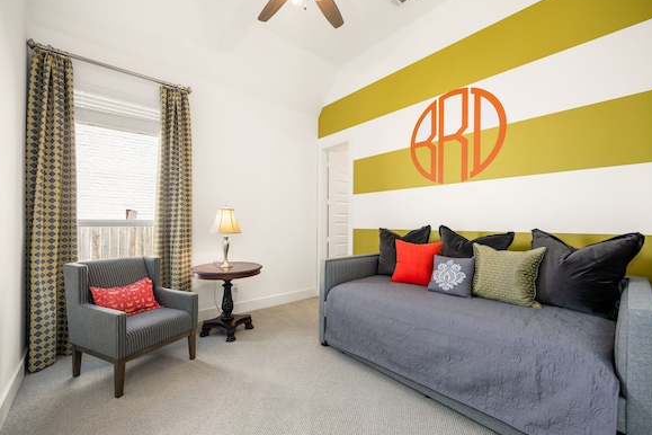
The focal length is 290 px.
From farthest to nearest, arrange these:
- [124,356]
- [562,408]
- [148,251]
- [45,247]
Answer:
[148,251]
[45,247]
[124,356]
[562,408]

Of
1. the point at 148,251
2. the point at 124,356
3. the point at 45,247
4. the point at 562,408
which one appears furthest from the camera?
the point at 148,251

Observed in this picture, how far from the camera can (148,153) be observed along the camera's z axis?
3.02 meters

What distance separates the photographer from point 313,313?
3.52 m

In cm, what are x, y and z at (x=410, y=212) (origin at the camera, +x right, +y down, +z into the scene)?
(92, -5, 318)

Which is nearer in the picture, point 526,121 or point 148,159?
point 526,121

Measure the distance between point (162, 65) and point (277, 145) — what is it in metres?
1.51

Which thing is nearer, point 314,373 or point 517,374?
point 517,374

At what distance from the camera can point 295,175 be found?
163 inches

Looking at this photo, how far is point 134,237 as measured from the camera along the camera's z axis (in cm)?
292

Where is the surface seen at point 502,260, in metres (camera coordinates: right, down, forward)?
(1.22, 0.30, 2.01)

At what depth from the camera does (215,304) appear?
133 inches

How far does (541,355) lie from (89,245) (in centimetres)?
349

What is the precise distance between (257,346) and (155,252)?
138 centimetres

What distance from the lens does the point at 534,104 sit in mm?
2355

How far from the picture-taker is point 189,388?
6.35 feet

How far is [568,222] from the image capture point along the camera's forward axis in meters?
2.17

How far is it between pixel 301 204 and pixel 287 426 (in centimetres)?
296

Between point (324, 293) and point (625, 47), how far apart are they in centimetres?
276

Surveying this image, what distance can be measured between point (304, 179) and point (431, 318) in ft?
9.35

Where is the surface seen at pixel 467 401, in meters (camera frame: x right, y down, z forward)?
(0.80, 1.04, 1.62)

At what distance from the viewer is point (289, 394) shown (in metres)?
1.87

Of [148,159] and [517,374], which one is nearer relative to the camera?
[517,374]
